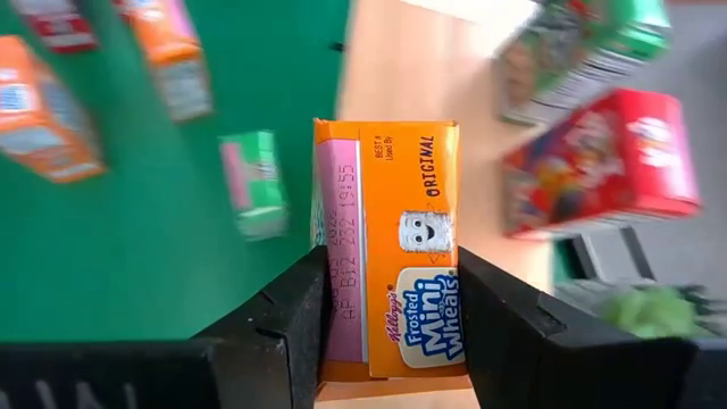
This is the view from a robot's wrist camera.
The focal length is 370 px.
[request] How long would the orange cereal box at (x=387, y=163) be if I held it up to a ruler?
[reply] approx. 6.2 centimetres
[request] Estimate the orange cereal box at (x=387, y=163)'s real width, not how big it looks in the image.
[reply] approx. 3.2 centimetres
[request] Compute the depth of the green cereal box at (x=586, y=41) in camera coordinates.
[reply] approx. 24.8 centimetres
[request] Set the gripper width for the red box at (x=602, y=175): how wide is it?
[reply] approx. 7.5 centimetres
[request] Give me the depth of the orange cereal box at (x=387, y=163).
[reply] approx. 9.3 centimetres
